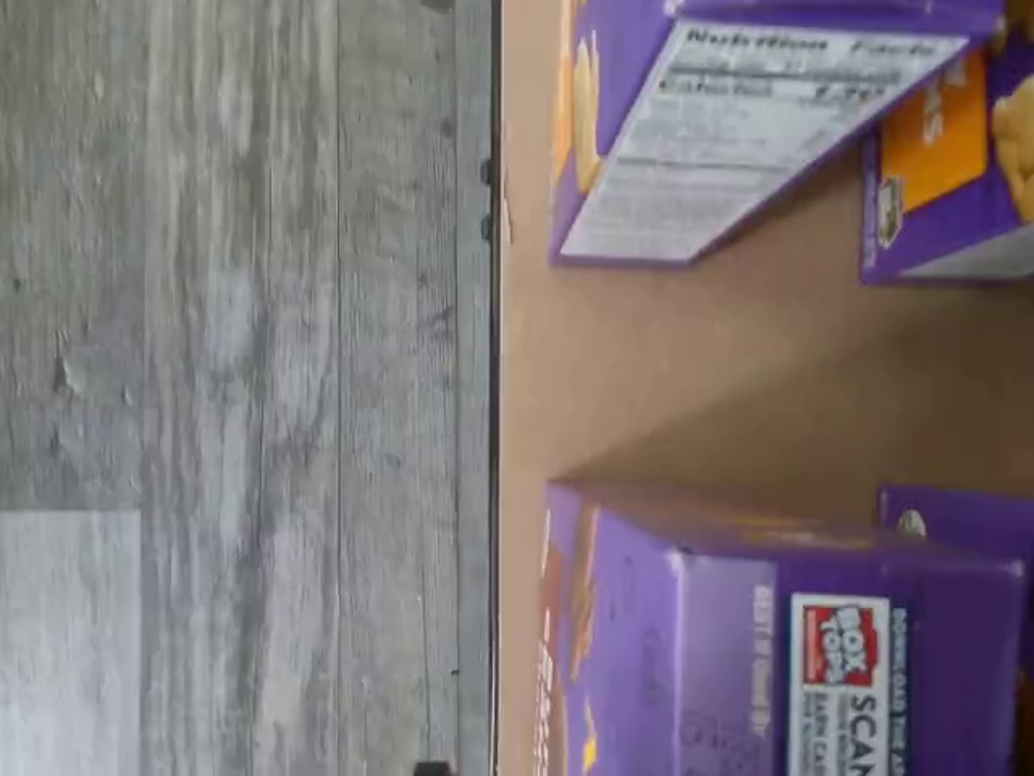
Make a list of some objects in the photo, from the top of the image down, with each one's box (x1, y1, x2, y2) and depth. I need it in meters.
- purple snack box: [551, 0, 1002, 267], 0.174 m
- purple snack box: [861, 29, 1034, 283], 0.257 m
- purple snack box: [535, 483, 1026, 776], 0.125 m
- purple snack box: [879, 485, 1034, 676], 0.255 m

